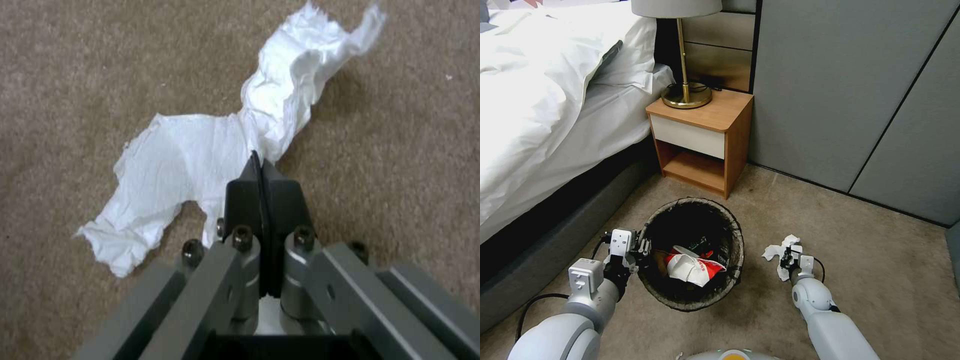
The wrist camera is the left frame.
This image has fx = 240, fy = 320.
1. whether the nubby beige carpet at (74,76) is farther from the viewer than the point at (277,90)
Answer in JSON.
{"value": true}
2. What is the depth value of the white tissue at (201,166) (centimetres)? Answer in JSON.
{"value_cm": 14.6}
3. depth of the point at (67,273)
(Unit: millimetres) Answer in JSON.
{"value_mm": 138}
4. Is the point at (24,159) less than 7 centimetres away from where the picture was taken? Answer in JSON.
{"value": false}
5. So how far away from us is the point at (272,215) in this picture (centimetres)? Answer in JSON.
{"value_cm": 10.1}
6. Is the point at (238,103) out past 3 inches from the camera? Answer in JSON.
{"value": true}
